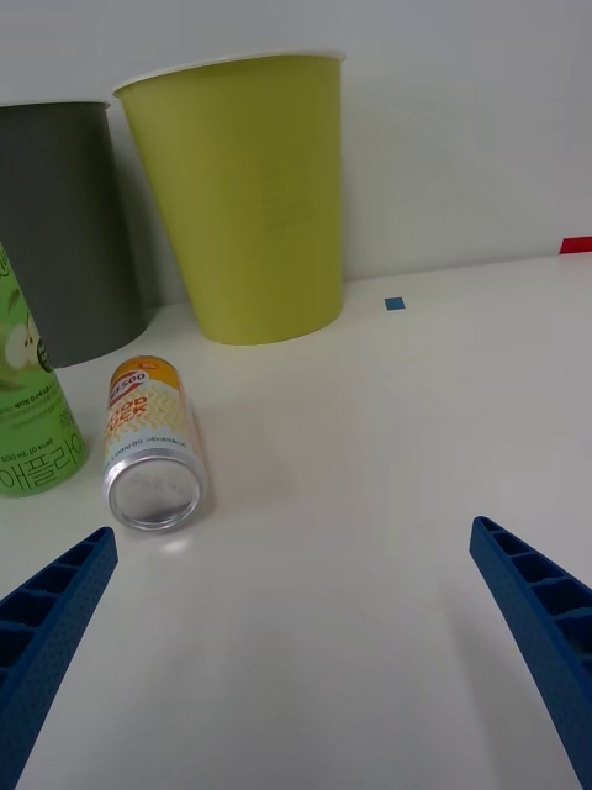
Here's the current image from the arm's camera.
Tell me the distance between the small green plastic bottle @ (37,435) and the can @ (153,457). (in cm) Tell me briefly. The distance of the small green plastic bottle @ (37,435) from the can @ (153,457) is about 10.4 centimetres.
how far away is the can @ (153,457) from the camera in this shot
(in cm) Tell me briefly. The distance from the camera to the can @ (153,457) is 23.6 centimetres.
Jaw opening for the can @ (153,457) (cm)? Tell me briefly. The width of the can @ (153,457) is 4.9 centimetres.
